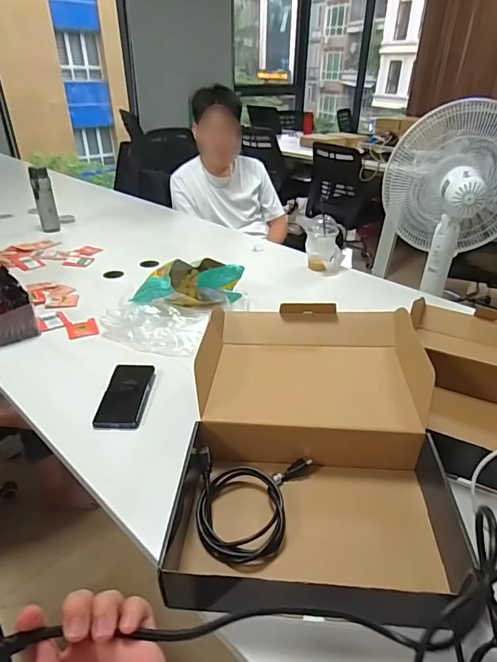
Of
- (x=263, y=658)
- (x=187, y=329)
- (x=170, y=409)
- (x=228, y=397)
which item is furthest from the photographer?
(x=187, y=329)

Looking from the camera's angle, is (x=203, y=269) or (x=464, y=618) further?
(x=203, y=269)

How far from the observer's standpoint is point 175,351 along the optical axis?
3.024 feet

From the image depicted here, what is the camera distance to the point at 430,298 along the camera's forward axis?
1.071 meters

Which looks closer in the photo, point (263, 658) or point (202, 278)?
point (263, 658)

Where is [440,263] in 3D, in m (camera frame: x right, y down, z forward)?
(0.607, -0.205, 1.384)

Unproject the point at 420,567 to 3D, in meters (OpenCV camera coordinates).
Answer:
(0.209, 0.288, 0.500)

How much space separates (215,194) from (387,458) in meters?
1.546

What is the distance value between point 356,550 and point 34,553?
1.134m

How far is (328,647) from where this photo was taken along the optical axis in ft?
1.405

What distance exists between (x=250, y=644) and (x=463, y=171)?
1282 mm

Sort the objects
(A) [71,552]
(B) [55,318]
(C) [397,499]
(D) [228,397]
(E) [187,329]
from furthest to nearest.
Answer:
(A) [71,552], (B) [55,318], (E) [187,329], (D) [228,397], (C) [397,499]

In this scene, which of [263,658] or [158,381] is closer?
[263,658]

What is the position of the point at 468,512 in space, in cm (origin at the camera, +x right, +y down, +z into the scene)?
(30.7, 25.4, 58.0)

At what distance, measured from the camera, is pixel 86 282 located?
4.041 ft

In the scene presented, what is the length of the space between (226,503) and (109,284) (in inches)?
31.57

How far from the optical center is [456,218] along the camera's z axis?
130.7 centimetres

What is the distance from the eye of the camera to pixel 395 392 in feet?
2.247

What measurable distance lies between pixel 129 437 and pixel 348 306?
2.131 ft

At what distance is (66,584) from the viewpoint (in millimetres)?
1232

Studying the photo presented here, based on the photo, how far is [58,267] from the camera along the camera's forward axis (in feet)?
4.342

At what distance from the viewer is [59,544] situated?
127.4cm

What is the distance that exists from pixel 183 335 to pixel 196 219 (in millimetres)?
1083
